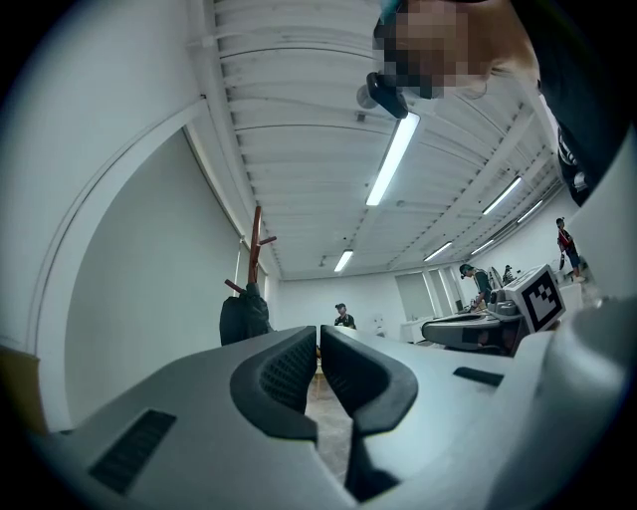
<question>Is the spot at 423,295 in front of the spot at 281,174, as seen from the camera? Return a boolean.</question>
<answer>false</answer>
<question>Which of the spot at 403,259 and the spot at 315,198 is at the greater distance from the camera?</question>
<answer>The spot at 403,259 is the farther one.</answer>
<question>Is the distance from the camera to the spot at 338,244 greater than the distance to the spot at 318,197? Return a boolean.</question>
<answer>true</answer>
